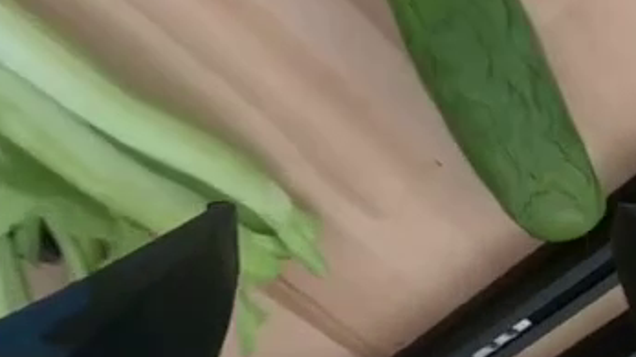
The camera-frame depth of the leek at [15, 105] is 177 mm.
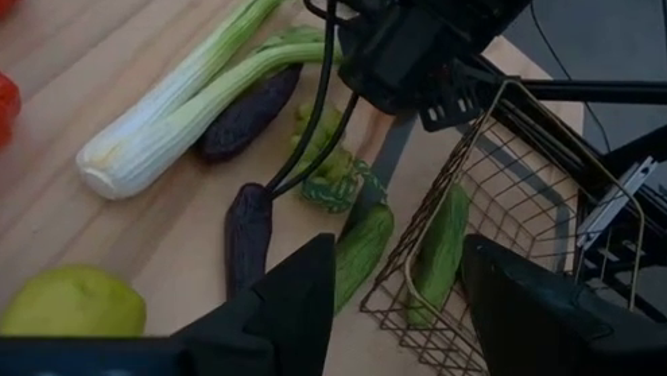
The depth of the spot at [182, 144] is 357 mm.
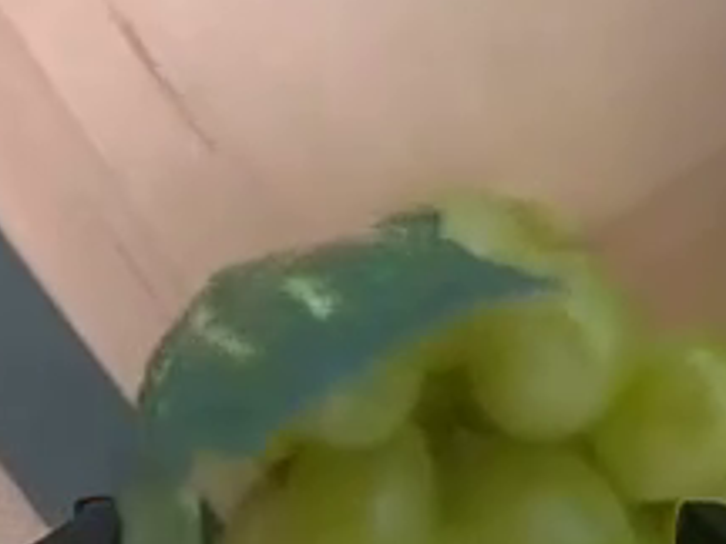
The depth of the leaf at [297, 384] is 95 mm.
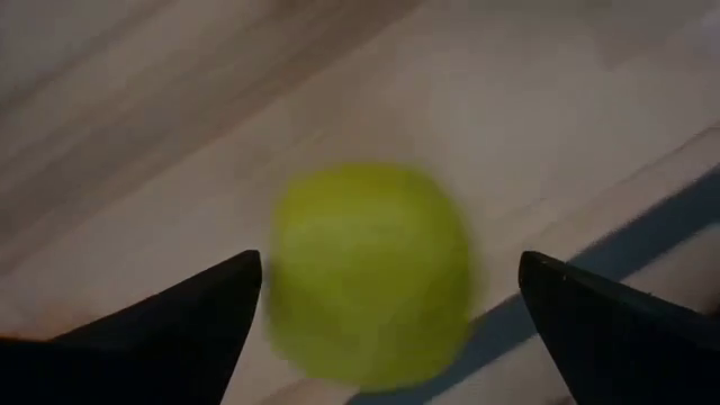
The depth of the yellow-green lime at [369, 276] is 115 mm.
